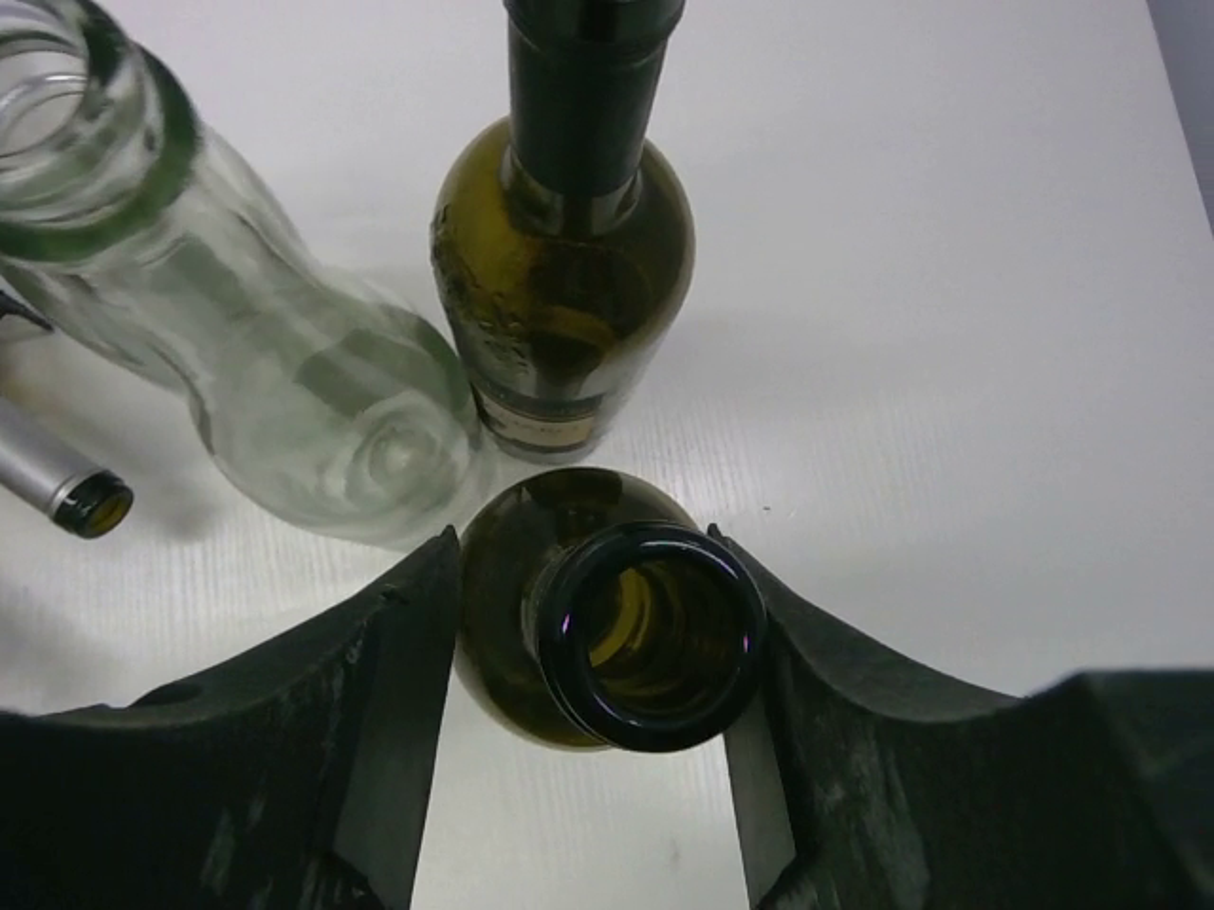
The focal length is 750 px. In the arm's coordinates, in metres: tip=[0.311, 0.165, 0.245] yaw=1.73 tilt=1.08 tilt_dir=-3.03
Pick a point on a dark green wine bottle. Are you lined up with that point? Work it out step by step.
Dark green wine bottle: pixel (570, 643)
Going straight down, the gripper lands at: (581, 557)
Error right in the image ≈ -0.004 m
Error up in the image ≈ -0.016 m
Image right, in the arm's axes = (cos(yaw), sin(yaw)) = (cos(1.73), sin(1.73)) = (-0.159, 0.987)
Image up, in the arm's axes = (-sin(yaw), cos(yaw)) = (-0.987, -0.159)
Move = error right · image right + error up · image up = -0.004 · (-0.159, 0.987) + (-0.016) · (-0.987, -0.159) = (0.016, -0.001) m
New position = tip + move = (0.311, 0.165) + (0.016, -0.001) = (0.327, 0.164) m
Distance to move = √(0.016² + (-0.001)²) = 0.016 m
Lined up (within 0.02 m)? 0.016 < 0.02, so yes
